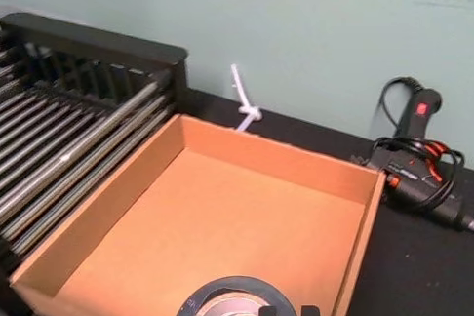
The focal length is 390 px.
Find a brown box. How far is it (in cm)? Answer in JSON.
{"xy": [211, 202], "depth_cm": 34.0}
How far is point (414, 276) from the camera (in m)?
0.298
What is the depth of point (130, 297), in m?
0.273
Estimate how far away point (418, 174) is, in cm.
32.8
